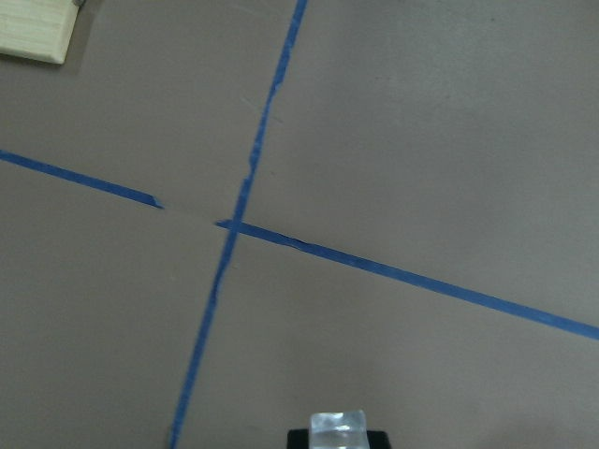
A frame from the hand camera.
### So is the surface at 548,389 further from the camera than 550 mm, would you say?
nope

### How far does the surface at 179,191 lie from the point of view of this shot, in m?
Close to 0.418 m.

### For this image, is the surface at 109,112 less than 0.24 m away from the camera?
nope

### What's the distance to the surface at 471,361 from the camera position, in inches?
14.6 in from the camera.

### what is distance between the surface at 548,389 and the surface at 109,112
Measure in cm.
About 47.7 cm, straight-line.

